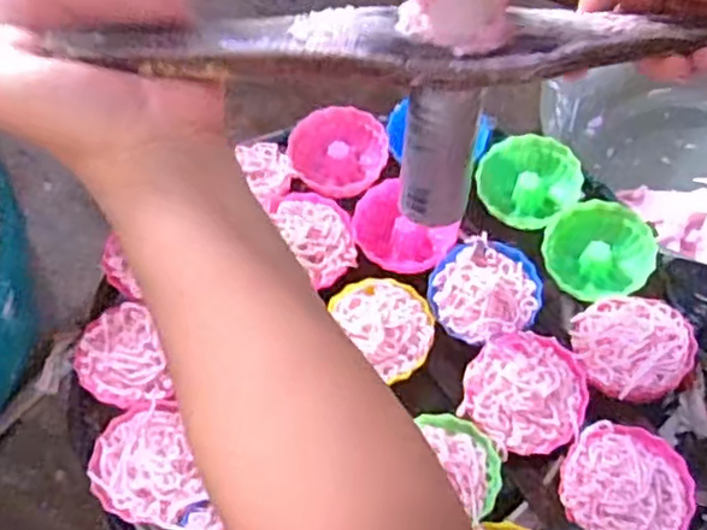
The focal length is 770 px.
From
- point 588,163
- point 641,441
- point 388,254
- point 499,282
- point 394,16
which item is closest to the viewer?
point 394,16

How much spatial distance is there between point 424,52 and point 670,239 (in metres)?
0.62

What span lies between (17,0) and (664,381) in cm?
32.7

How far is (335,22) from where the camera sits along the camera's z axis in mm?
321

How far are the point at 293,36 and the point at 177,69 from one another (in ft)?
0.15

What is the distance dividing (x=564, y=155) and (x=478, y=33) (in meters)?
0.17

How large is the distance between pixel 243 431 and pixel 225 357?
27 millimetres

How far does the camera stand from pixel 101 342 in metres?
0.42

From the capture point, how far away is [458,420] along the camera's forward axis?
0.39 m

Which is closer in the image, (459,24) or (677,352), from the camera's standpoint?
(459,24)

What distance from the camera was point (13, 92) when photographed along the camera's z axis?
27.6 cm

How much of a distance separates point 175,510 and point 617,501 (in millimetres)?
209

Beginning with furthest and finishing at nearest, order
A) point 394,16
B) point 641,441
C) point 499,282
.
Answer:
point 499,282 → point 641,441 → point 394,16

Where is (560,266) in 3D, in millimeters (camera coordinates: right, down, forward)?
(123, 1, 448)

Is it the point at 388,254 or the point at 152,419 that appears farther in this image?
the point at 388,254

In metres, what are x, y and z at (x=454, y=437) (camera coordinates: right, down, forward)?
(0.052, 0.088, 0.387)

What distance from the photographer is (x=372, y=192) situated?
473 mm

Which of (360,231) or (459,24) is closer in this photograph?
(459,24)

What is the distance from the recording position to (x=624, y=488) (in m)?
0.35

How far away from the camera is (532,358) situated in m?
0.40

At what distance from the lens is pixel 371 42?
30.8 cm

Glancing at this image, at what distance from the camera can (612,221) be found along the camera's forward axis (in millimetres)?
443

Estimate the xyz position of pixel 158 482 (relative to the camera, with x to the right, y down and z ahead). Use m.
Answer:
(-0.093, 0.105, 0.378)
